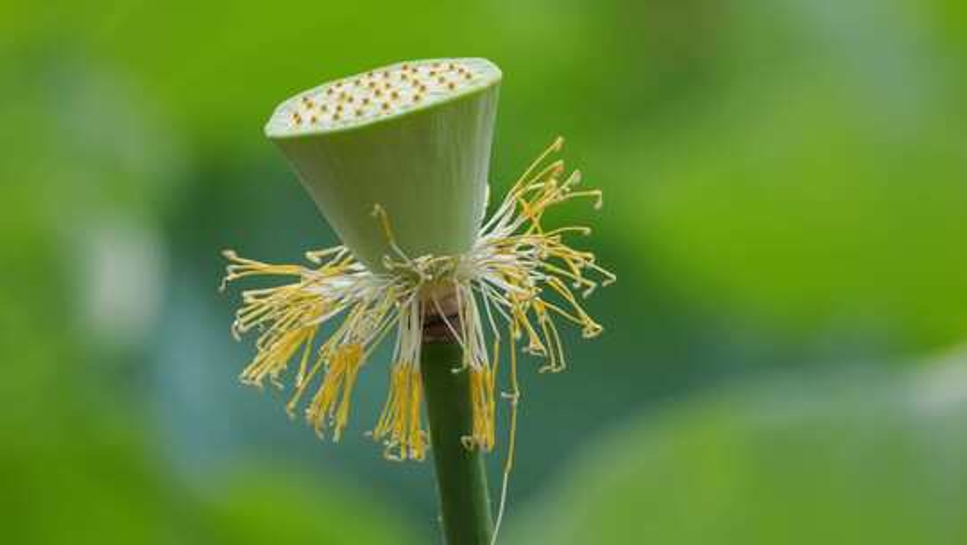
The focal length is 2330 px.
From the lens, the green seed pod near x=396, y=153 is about 38 centimetres away.
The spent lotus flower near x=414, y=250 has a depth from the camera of 40 centimetres.
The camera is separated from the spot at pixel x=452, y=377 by 40 centimetres.
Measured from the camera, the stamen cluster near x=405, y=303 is 41 centimetres away.
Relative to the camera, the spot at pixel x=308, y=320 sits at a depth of 44 centimetres.
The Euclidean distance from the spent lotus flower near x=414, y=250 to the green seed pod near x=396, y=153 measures 3 centimetres.
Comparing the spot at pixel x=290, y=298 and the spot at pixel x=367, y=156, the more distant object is the spot at pixel x=290, y=298.
